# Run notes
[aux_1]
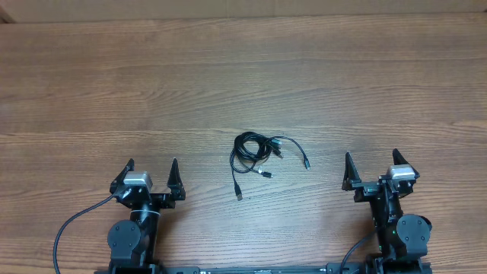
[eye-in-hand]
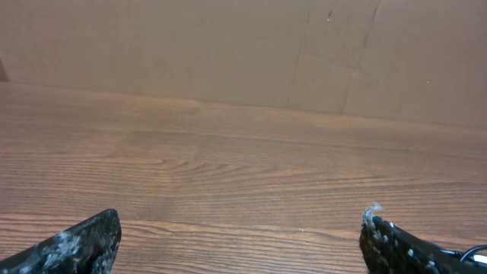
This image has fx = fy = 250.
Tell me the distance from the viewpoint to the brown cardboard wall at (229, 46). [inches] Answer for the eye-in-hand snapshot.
22.1 inches
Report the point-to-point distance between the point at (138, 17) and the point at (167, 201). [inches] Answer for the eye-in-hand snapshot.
16.3 inches
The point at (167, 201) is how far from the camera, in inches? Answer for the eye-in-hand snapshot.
12.6 inches
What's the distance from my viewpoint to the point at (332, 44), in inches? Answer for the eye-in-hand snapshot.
22.4 inches
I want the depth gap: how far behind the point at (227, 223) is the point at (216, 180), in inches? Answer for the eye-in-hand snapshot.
2.6 inches
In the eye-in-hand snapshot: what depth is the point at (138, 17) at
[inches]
20.6 inches
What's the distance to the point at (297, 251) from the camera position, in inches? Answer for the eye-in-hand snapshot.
11.0 inches
